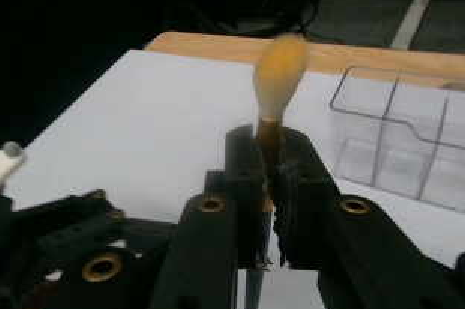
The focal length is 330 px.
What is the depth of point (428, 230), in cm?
28.9
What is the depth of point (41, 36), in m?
1.058
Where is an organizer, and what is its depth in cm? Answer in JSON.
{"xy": [410, 159], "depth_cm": 27.3}
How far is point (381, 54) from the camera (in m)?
0.488
